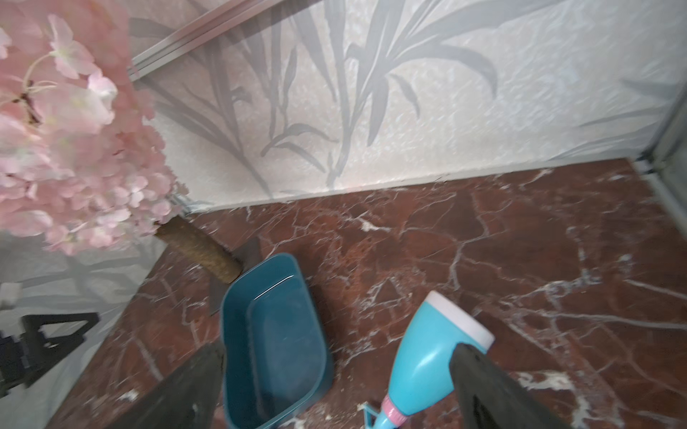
* **end effector lateral offset to the blue spray bottle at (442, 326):** 5 inches to the right
* **forward reach from the gripper tips to the blue spray bottle:** 5 inches
